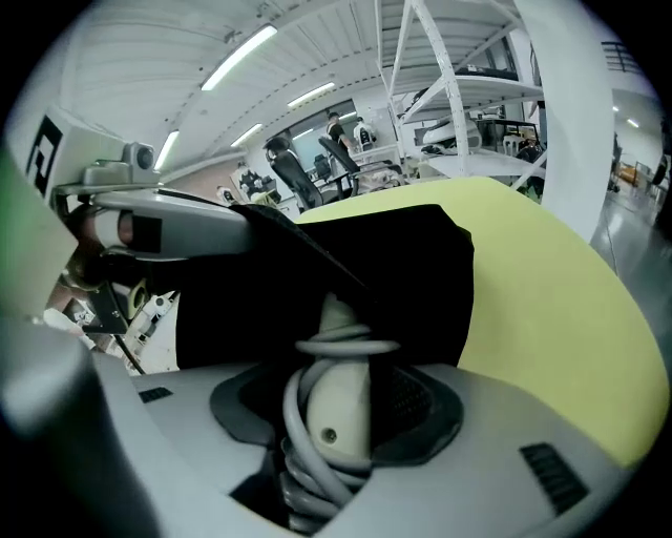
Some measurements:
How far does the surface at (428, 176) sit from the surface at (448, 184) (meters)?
That's roughly 2.458 m.
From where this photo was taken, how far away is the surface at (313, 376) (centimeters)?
I'd say 7.5 cm.
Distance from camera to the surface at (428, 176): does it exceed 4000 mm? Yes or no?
No
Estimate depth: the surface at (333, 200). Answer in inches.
About 56.7 in.
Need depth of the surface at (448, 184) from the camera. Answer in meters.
0.339 m or so.
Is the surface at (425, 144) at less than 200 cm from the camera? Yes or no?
Yes
